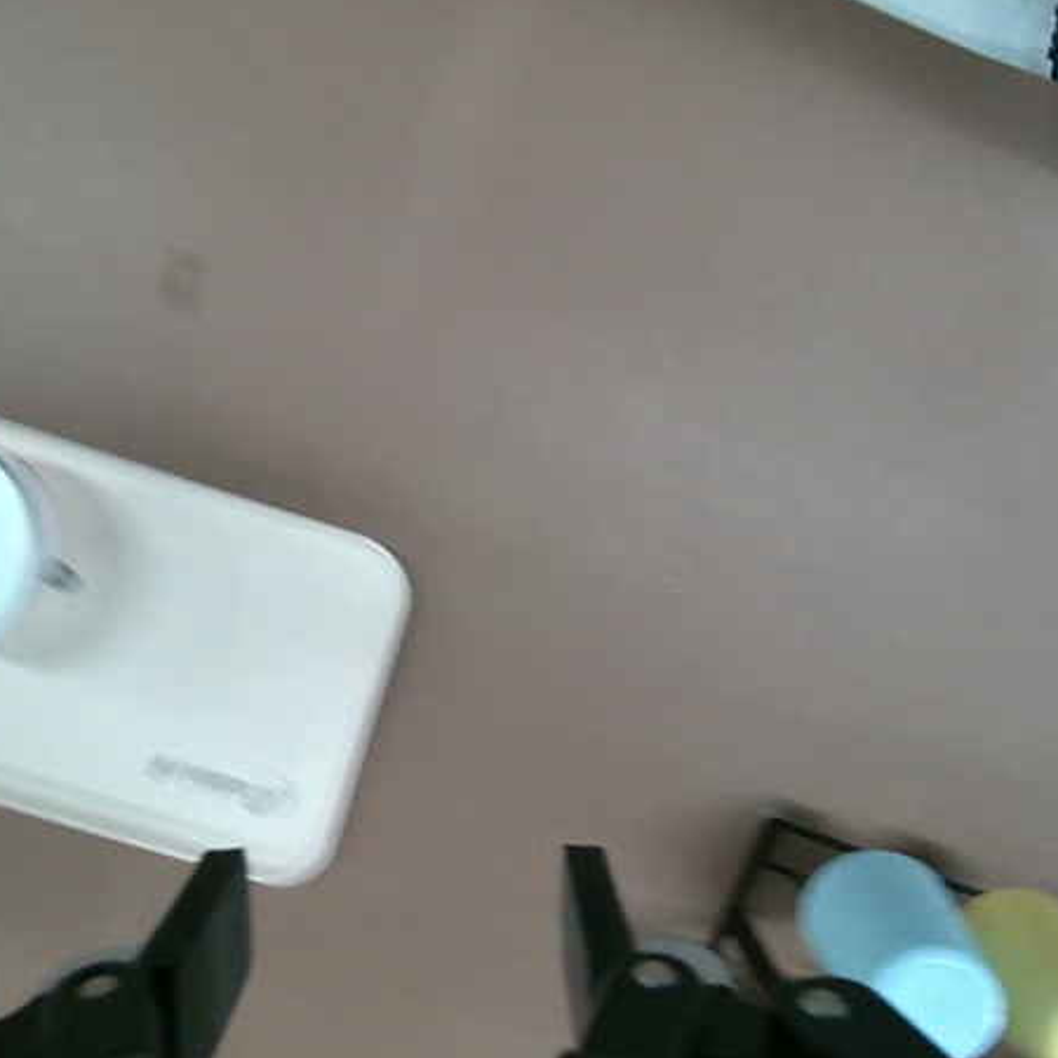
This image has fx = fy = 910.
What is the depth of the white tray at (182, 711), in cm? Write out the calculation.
Physical size ≈ 22.2 cm
Edges: (62, 821), (171, 475)
Apparent size = sqrt((171 - 62)^2 + (821 - 475)^2) = 363 px
Depth = focal length * physical size / apparent size = 910 * 22.2 / 363 = 55.7 cm
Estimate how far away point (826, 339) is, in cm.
51.9
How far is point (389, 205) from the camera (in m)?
0.508
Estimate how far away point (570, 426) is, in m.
0.525
